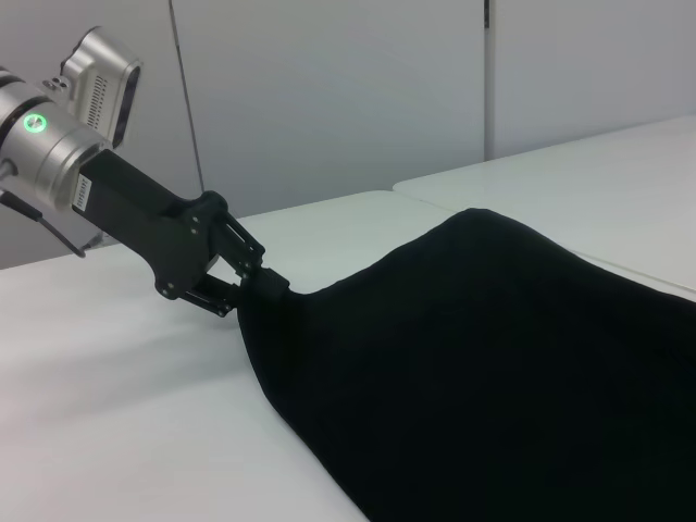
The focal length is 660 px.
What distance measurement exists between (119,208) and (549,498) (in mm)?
280

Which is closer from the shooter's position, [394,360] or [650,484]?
[650,484]

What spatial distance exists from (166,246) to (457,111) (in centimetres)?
61.9

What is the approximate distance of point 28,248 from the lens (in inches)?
32.91

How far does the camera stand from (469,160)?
961 mm

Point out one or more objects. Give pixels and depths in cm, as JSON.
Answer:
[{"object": "pale wall", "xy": [327, 98], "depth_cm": 86.6}, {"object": "shirt", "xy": [489, 359], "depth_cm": 40.0}]

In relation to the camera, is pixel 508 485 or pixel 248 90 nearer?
pixel 508 485

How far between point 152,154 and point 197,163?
0.056m

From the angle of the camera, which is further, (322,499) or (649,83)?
(649,83)

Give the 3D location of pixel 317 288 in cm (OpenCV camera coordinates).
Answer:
(-3.1, 2.1, 53.9)

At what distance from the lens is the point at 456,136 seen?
3.086 ft

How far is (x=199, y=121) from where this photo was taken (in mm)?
832

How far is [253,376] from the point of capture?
411 mm

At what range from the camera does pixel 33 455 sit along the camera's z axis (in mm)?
353

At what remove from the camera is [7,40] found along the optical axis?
0.751 meters

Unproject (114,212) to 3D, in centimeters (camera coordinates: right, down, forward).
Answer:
(-14.2, -3.0, 39.2)

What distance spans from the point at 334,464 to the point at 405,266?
0.242 meters

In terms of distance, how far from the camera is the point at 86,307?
540 mm
